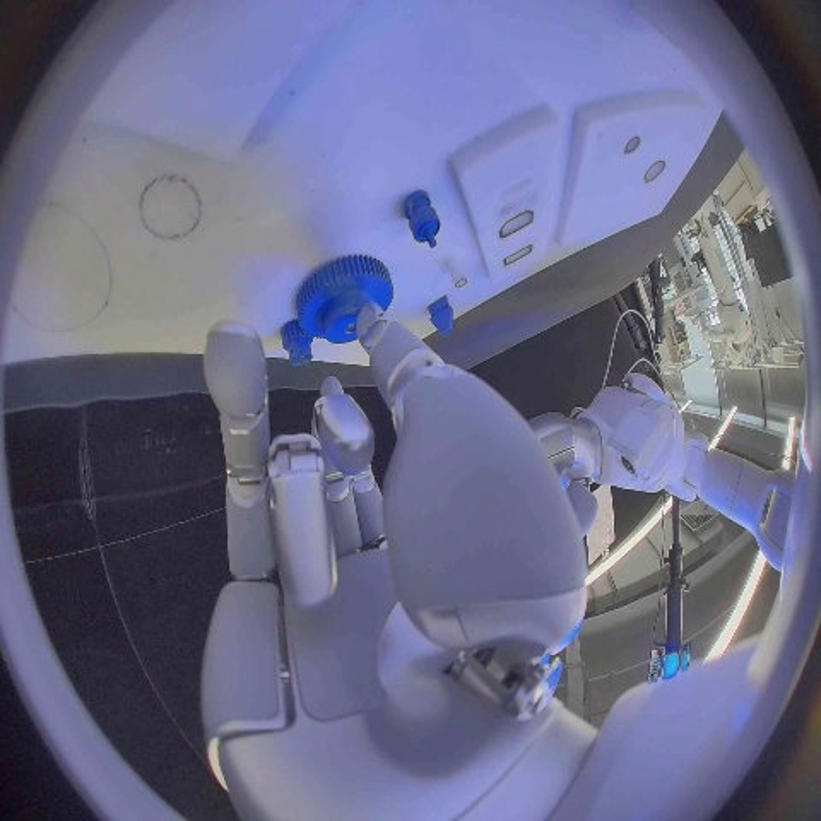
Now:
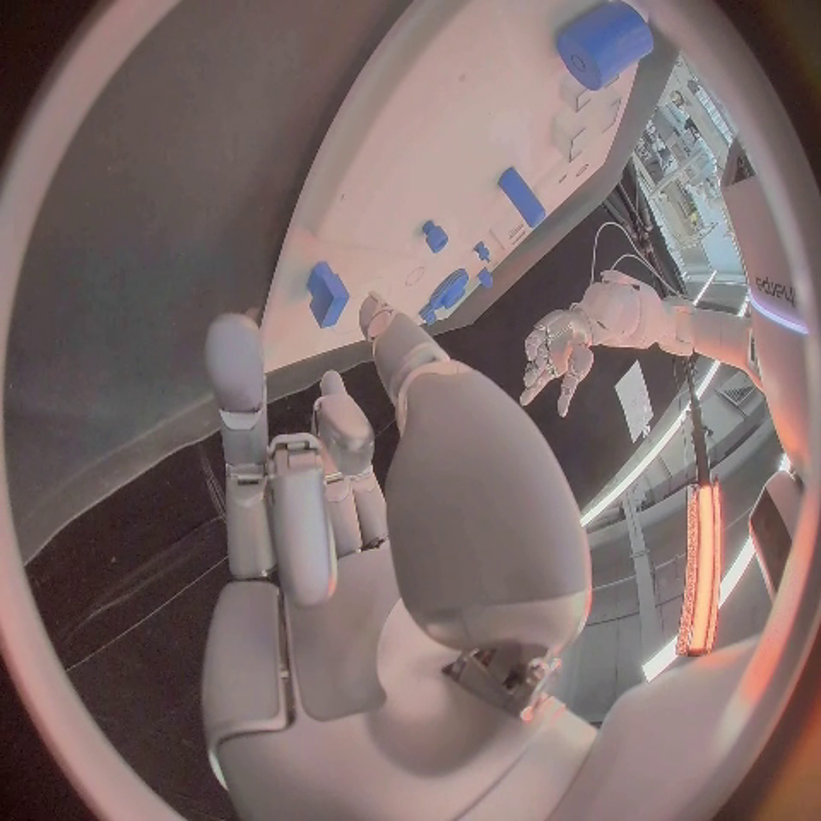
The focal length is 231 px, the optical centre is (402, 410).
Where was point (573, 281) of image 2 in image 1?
[564, 376]
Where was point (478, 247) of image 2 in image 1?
[412, 202]
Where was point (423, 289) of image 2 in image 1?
[255, 274]
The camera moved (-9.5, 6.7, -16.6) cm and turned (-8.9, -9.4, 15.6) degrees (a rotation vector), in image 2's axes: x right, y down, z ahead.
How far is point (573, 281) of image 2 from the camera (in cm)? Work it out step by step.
In image 1: (564, 376)
Lens distortion: too large to triangulate
Estimated depth ~ 62.4 cm
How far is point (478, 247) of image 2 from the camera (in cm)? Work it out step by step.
In image 1: (412, 202)
Lens distortion: too large to triangulate
Estimated depth ~ 24.3 cm
